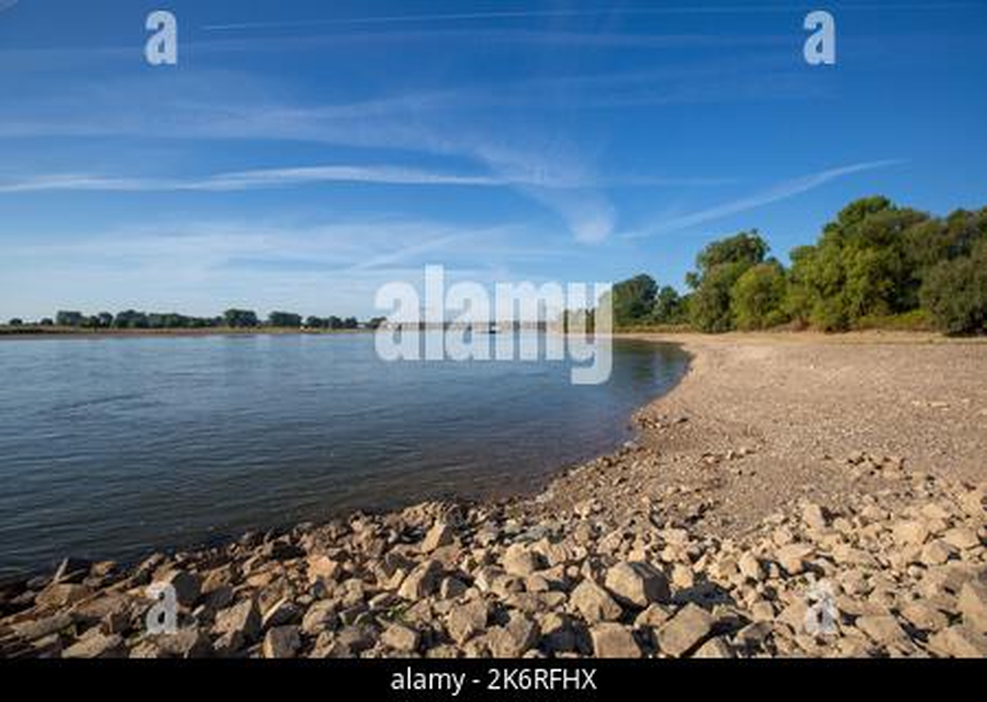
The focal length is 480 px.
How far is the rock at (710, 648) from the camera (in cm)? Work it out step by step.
Edges: (692, 653), (734, 653)
Physical size ≈ 33.2 cm
Size in the image = 734 − 692 = 42 px
Distance from the camera = focal length × physical size / size in the image = 480 × 33.2 / 42 = 379.4 cm
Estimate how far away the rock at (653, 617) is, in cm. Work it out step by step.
Edges: (634, 629), (672, 607)
Physical size ≈ 39.7 cm
Size in the image = √((672 − 634)² + (629 − 607)²) = 44 px
Distance from the camera = focal length × physical size / size in the image = 480 × 39.7 / 44 = 433.1 cm
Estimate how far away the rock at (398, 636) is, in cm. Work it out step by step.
Edges: (380, 637), (420, 637)
Physical size ≈ 34.9 cm
Size in the image = 420 − 380 = 40 px
Distance from the camera = focal length × physical size / size in the image = 480 × 34.9 / 40 = 418.8 cm
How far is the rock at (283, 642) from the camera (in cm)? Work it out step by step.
Edges: (262, 642), (300, 642)
Physical size ≈ 34.3 cm
Size in the image = 300 − 262 = 38 px
Distance from the camera = focal length × physical size / size in the image = 480 × 34.3 / 38 = 433.3 cm
